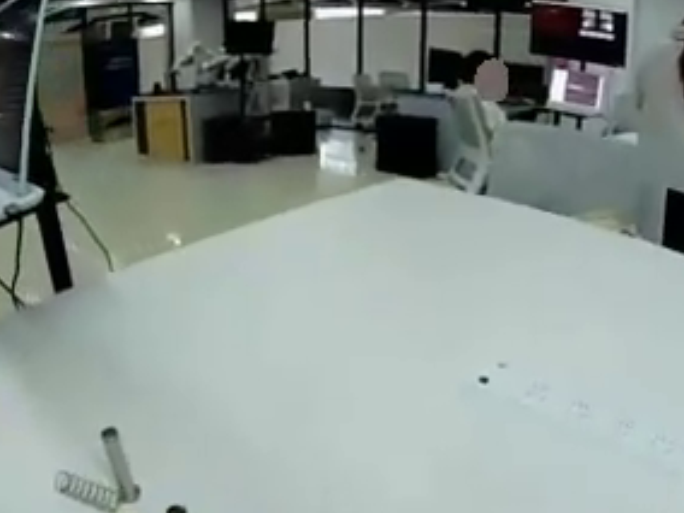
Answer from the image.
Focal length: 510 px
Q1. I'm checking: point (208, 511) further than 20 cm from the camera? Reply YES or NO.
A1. YES.

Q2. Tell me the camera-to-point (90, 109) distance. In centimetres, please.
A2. About 546.0 cm.

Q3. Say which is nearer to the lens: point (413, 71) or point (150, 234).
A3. Point (150, 234).

